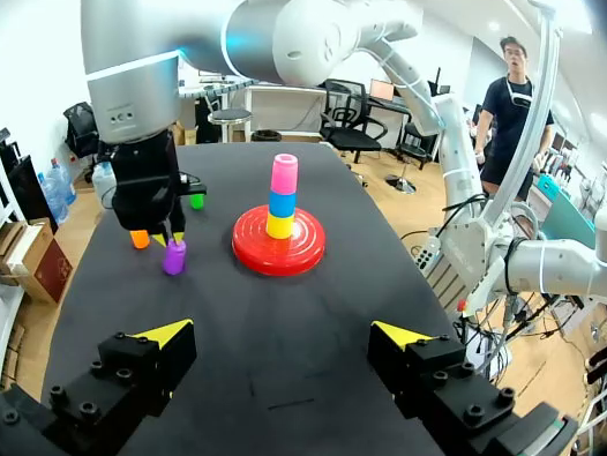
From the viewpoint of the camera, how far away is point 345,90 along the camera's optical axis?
2.403 meters

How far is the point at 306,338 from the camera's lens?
31.5 cm

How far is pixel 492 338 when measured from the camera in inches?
23.96

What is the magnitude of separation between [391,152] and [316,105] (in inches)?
51.04

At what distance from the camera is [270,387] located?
0.253 m

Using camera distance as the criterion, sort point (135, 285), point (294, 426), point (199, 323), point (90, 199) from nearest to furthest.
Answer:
point (294, 426) → point (199, 323) → point (135, 285) → point (90, 199)

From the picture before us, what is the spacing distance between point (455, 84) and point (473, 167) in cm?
348.2

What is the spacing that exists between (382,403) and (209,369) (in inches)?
9.04

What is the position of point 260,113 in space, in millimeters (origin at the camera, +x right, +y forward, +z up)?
(-528, 2761, 1427)

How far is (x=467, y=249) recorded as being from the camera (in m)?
0.502

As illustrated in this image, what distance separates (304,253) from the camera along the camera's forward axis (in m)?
0.408

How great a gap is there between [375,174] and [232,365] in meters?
2.621

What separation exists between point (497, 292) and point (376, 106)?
2620 mm

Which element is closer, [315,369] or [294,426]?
[294,426]

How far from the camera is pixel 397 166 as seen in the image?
293.3 centimetres

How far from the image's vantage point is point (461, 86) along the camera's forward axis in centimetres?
266.4

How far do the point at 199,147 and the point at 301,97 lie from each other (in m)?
2.318

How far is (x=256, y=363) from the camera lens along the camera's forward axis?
0.277 meters

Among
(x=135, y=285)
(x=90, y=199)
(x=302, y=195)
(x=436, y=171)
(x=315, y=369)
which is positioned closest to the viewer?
(x=315, y=369)

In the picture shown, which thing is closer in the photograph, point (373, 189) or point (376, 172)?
point (373, 189)

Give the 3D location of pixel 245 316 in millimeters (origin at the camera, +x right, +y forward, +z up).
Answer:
(-85, 332, -130)

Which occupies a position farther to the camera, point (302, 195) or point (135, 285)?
point (302, 195)

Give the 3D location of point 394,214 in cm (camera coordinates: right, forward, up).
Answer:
(78.7, 201.2, 12.4)
